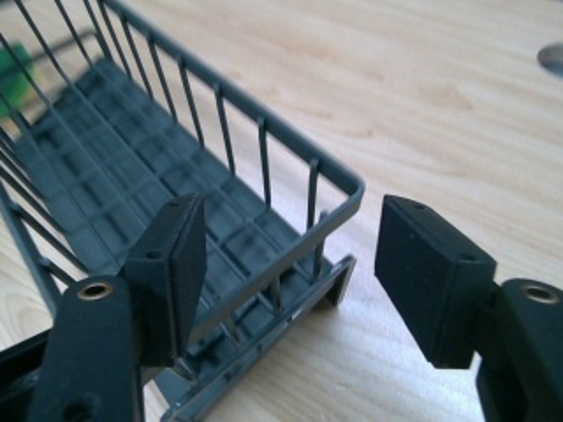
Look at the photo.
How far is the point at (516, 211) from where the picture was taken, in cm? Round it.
23 centimeters
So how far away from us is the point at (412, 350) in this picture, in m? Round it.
0.19 meters
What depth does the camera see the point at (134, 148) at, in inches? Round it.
9 inches
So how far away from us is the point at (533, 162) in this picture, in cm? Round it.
25 centimeters
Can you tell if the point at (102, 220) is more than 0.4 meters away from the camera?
no
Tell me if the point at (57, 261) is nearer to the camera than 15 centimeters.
no
